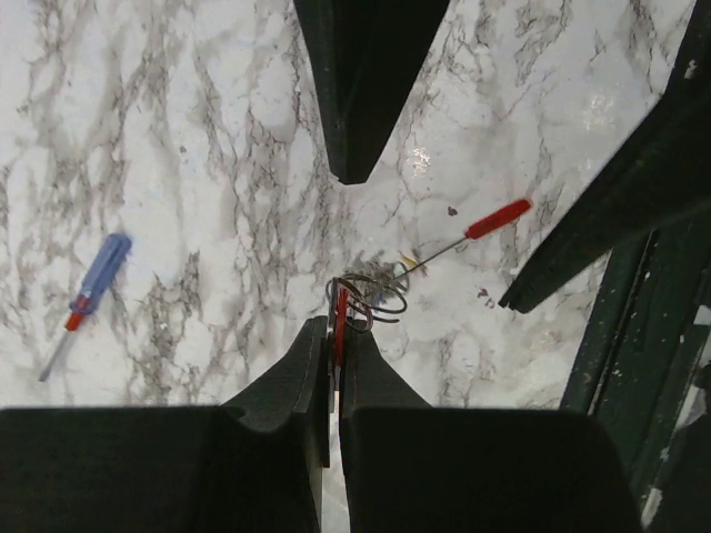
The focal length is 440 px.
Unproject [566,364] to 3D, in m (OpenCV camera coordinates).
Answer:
(0.185, 0.083, 0.388)

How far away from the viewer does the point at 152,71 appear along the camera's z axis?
17.33 inches

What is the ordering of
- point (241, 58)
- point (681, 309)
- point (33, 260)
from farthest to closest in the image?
1. point (33, 260)
2. point (241, 58)
3. point (681, 309)

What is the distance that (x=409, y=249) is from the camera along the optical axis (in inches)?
15.95

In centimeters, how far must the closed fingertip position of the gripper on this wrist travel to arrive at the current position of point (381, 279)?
26.5

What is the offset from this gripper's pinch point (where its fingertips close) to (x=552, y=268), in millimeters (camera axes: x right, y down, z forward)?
(49, -20, -54)

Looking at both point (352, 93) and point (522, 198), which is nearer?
point (352, 93)

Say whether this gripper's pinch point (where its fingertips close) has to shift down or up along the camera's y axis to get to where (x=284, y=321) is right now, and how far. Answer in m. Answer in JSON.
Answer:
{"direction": "down", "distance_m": 0.031}

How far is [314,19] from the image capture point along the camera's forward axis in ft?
0.31

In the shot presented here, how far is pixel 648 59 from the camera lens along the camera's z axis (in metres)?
0.35

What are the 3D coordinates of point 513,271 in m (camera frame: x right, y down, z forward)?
(0.138, 0.000, 0.389)

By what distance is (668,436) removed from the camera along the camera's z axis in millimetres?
374

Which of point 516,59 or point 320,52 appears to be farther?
point 516,59

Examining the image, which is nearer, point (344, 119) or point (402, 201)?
point (344, 119)

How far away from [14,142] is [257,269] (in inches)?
12.55

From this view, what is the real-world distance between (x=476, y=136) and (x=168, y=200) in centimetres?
31.1

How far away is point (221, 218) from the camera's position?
43.9 cm

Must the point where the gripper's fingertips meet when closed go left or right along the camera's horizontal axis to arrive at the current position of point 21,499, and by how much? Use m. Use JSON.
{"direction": "left", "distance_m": 0.017}

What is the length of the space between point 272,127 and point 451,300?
0.24 m

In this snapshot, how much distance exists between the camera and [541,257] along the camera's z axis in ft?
0.31

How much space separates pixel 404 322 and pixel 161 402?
281mm

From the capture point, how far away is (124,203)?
1.506ft

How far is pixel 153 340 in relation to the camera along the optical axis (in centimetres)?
46.6

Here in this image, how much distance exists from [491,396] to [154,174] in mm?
401

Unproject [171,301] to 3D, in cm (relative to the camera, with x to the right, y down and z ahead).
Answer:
(-19.8, 3.1, 45.8)

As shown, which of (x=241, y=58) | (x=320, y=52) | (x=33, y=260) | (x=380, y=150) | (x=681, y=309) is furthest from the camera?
(x=33, y=260)

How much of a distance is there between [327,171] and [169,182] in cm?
16.9
